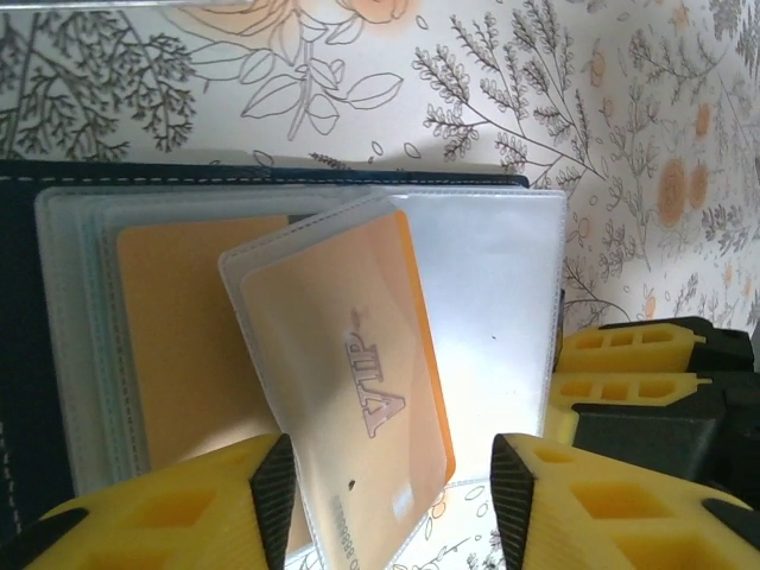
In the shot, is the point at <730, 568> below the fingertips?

Yes.

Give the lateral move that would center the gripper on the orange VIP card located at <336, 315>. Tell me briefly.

Roughly 1.3 cm to the left for the orange VIP card located at <336, 315>.

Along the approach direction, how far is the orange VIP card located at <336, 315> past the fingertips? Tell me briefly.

Something like 2.3 cm.

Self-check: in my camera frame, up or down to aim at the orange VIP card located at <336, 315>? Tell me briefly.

Head up to aim at the orange VIP card located at <336, 315>.

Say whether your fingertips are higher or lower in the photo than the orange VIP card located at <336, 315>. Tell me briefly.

The fingertips are lower in the photo.

